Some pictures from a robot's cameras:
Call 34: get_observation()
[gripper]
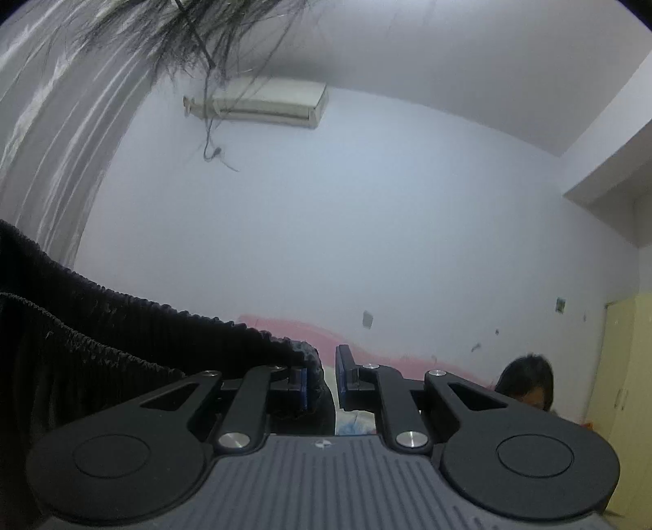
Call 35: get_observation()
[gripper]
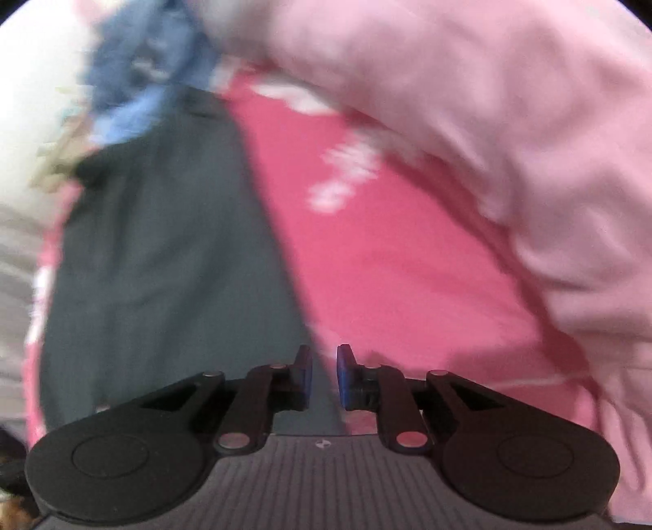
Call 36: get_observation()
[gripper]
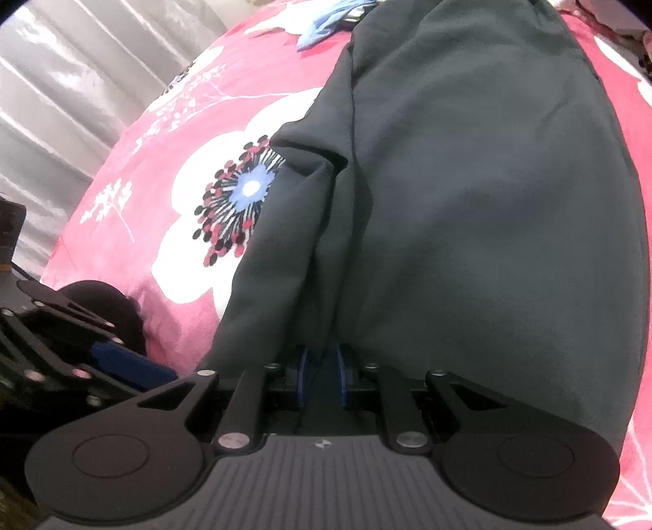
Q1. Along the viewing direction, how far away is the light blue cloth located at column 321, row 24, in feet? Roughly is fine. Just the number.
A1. 1

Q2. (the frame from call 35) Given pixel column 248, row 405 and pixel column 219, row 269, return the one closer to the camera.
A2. pixel column 248, row 405

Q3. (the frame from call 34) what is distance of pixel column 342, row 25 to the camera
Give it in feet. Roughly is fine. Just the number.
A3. 4

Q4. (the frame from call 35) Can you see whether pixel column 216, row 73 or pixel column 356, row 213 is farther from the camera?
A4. pixel column 216, row 73

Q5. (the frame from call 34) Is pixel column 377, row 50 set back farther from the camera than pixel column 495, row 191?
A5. nope

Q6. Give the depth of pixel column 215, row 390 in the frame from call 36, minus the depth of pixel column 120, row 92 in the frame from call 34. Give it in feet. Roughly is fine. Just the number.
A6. -3

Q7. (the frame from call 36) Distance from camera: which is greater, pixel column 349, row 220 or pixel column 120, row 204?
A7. pixel column 120, row 204

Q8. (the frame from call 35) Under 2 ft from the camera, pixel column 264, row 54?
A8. yep

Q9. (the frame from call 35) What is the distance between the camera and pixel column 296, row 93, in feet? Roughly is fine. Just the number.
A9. 1

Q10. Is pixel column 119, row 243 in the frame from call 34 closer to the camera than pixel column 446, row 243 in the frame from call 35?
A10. nope

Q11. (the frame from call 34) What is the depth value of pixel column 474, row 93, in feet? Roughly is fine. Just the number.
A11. 5

